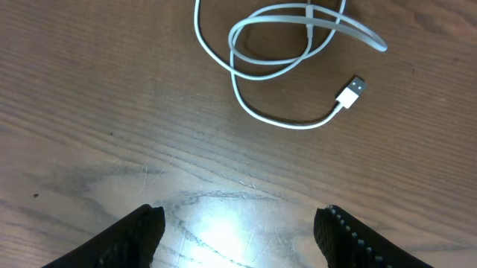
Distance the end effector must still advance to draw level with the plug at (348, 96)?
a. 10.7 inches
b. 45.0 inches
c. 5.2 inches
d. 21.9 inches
c
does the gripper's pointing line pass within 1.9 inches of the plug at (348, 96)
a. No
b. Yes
a
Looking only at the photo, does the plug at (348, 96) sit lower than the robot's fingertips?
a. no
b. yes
a
